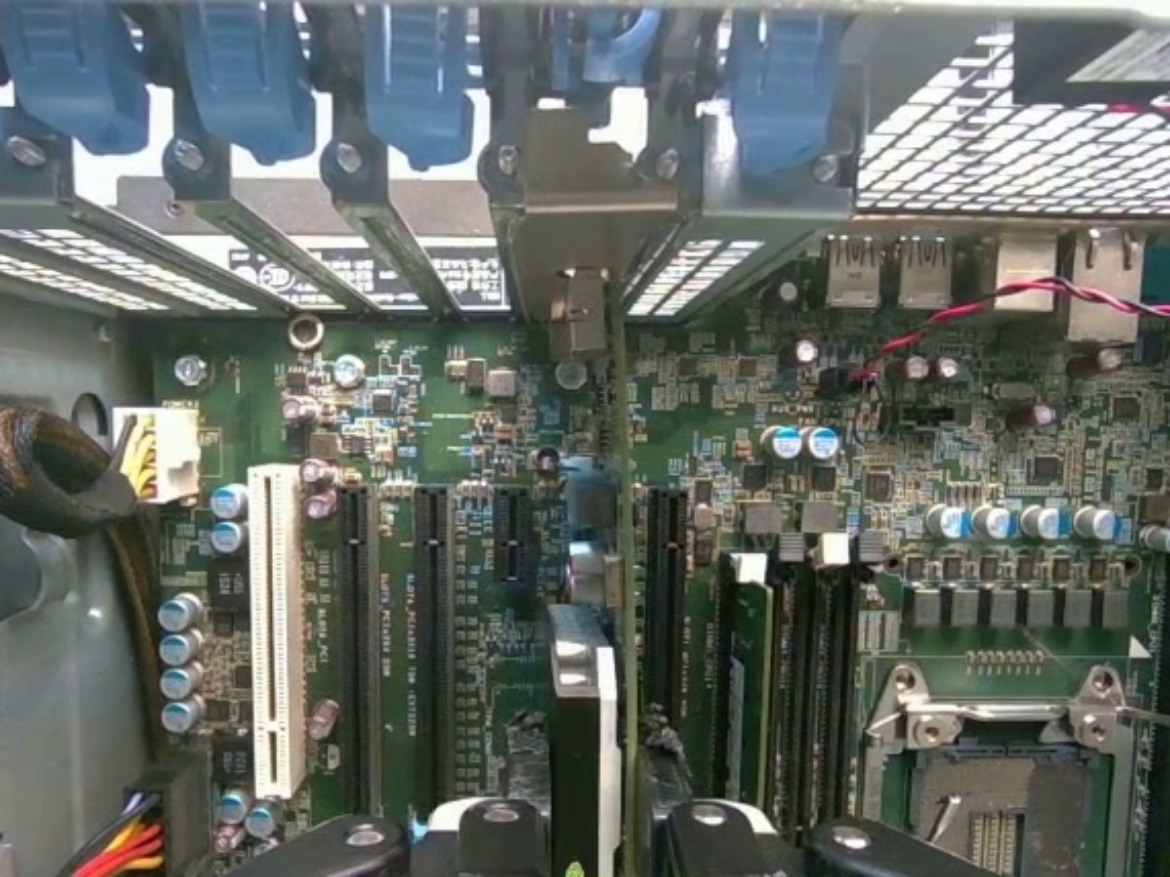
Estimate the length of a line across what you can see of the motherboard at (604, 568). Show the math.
Real size ≈ 27.3 cm
Endpoints: (163, 541), (1159, 602)
Size in pixels = √((1159 − 163)² + (602 − 541)²) = 998 px
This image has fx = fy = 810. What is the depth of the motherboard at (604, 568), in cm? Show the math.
Depth = focal length × real size / size in pixels = 810 × 27.3 / 998 = 22.2 cm
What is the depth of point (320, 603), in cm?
21.7
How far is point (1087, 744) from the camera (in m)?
0.22
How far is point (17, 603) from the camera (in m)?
0.17
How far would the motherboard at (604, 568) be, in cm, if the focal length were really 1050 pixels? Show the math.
Depth = focal length × real size / size in pixels = 1050 × 27.3 / 998 = 28.7 cm
